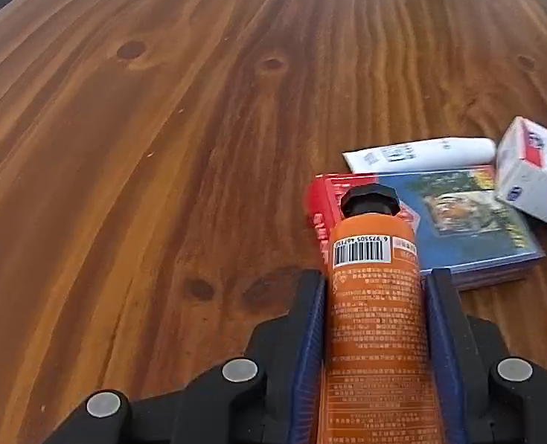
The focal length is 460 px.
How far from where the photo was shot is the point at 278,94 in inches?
10.49

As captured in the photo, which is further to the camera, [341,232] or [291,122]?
[291,122]

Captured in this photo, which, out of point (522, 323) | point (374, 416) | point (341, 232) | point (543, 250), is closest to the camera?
point (374, 416)

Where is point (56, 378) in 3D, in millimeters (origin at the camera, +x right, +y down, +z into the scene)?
(-87, 62, 158)

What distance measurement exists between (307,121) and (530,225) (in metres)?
0.132

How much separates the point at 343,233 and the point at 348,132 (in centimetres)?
13.0

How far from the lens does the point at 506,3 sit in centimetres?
38.4

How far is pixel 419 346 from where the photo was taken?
10.4 cm

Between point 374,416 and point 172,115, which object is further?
point 172,115

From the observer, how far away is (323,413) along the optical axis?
99 mm

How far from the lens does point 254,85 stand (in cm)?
27.3

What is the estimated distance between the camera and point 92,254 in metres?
0.197

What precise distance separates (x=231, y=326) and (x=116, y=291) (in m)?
0.052

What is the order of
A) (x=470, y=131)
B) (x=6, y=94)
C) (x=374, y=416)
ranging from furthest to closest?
(x=6, y=94) > (x=470, y=131) > (x=374, y=416)

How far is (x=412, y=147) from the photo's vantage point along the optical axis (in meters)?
0.217

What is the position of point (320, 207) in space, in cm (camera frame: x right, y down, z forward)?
(2.0, -0.6, 19.9)

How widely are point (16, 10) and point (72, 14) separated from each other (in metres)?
0.090

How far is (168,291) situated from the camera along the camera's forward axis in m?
0.183

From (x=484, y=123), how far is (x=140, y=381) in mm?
228

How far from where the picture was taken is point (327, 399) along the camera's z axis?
0.330ft

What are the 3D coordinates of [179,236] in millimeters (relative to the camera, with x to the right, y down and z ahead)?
(-42, 7, 201)

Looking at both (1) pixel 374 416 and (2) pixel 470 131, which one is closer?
(1) pixel 374 416

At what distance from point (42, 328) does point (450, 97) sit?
0.851 ft
